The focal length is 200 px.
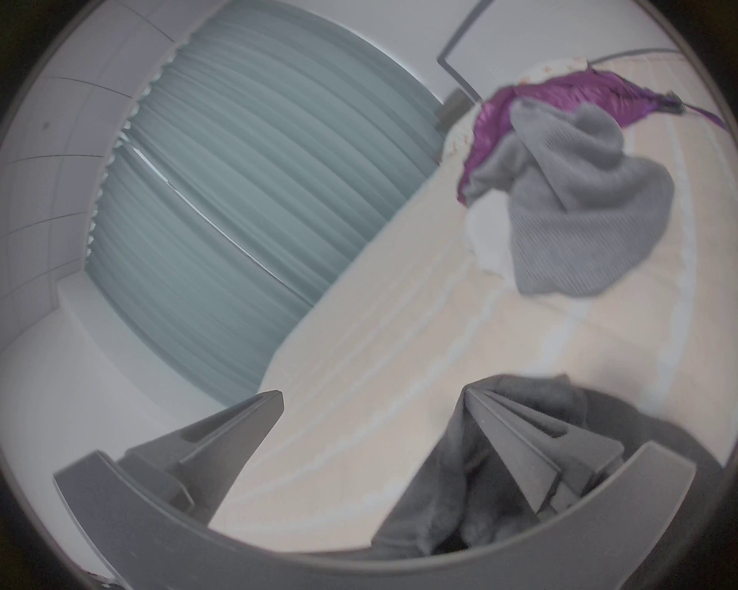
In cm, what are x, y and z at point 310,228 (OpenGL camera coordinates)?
(-37.6, 43.1, -122.6)

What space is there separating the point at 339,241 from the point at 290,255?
343mm

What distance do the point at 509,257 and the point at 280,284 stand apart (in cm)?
138.7

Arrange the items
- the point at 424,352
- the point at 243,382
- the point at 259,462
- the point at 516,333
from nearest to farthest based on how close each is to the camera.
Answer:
the point at 516,333 < the point at 424,352 < the point at 259,462 < the point at 243,382

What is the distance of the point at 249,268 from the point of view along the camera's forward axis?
1.273 meters

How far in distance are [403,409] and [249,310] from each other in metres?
1.531

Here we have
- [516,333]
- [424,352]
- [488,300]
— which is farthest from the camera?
[424,352]

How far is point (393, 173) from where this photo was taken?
3.828 feet

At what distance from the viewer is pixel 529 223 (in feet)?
0.441

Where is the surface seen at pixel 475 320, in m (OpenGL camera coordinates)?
(0.105, -0.025, -0.181)

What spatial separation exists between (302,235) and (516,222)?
4.159 feet

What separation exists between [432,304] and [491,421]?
199mm

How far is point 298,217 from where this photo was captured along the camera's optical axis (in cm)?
119.6

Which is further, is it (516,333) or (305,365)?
(305,365)

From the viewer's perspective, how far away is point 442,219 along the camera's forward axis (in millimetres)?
421

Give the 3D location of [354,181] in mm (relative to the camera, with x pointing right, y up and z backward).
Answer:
(-92, 719, -1158)

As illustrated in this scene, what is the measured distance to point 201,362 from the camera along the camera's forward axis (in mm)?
1533

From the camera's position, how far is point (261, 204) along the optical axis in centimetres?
113.5

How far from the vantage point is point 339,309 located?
63.1 centimetres

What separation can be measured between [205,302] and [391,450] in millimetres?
1793

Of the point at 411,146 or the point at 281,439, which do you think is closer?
the point at 281,439

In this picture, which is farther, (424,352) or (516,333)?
(424,352)

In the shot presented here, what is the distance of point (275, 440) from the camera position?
345mm
